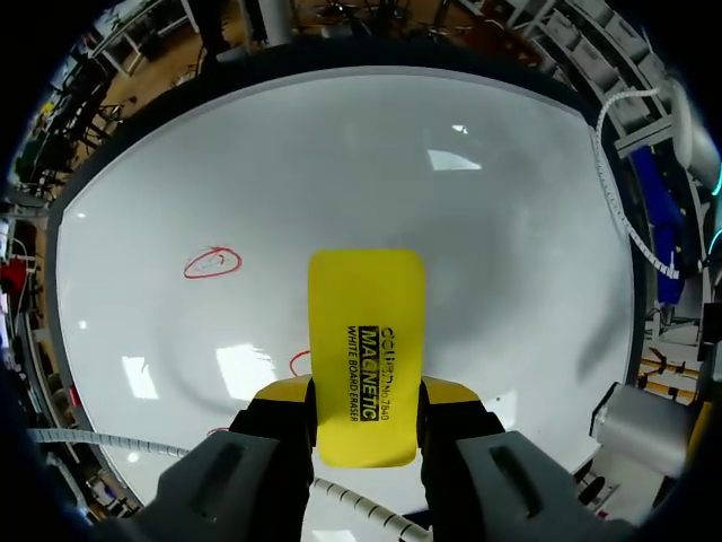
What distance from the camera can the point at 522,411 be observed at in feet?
0.520

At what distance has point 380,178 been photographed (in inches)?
6.04

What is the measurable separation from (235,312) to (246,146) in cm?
12.5

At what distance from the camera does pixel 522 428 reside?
0.520 ft

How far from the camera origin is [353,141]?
0.501 ft

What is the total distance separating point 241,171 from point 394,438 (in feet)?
0.625

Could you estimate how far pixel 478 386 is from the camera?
15.5 cm

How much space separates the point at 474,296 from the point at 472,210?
2.46 inches

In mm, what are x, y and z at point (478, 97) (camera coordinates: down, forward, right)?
(-174, 164, 109)

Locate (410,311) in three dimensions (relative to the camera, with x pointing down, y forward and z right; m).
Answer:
(0.013, 0.091, 0.017)

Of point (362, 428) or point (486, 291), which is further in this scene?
point (486, 291)

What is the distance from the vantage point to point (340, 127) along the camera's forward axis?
152 mm

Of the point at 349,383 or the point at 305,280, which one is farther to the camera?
the point at 305,280

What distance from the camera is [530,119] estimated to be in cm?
16.9

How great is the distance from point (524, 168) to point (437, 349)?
175 millimetres

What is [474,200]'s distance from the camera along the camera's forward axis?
0.521 feet

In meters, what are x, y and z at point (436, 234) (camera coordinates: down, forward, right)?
(-0.028, 0.155, 0.047)

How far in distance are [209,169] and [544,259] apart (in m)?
0.286

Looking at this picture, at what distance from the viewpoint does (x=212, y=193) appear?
5.67 inches

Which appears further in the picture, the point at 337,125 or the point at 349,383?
the point at 337,125

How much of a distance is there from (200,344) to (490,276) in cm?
22.1
